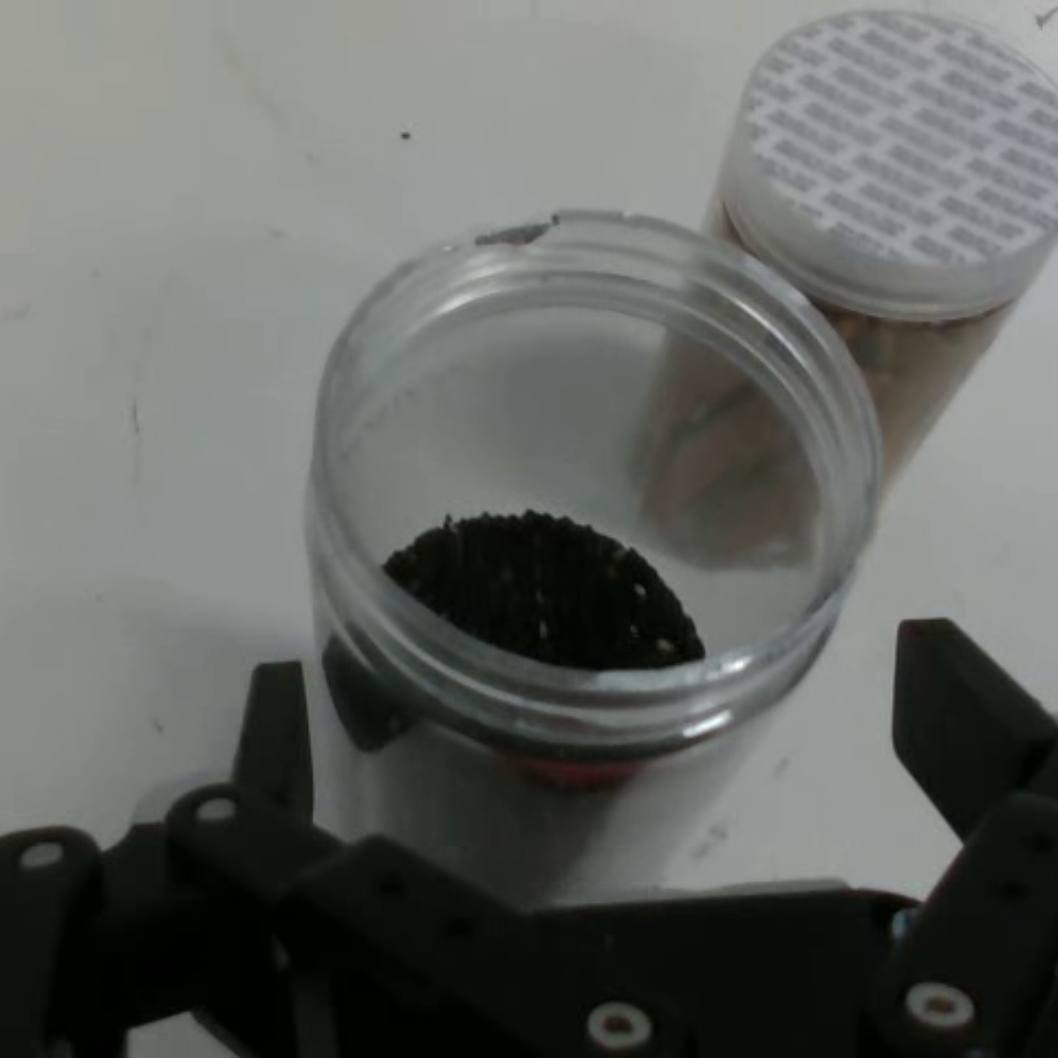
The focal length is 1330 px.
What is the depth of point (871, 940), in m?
0.110
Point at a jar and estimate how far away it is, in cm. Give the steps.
Position in the image: (904, 175)
Edges: (738, 118), (1011, 308)
Apparent size = sqrt((1011 - 738)**2 + (308 - 118)**2) = 333 px
Physical size ~ 6.1 cm
Depth = focal length * physical size / apparent size = 1330 * 6.1 / 333 = 24.4 cm
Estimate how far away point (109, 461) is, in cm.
34.8
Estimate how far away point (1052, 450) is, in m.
0.353
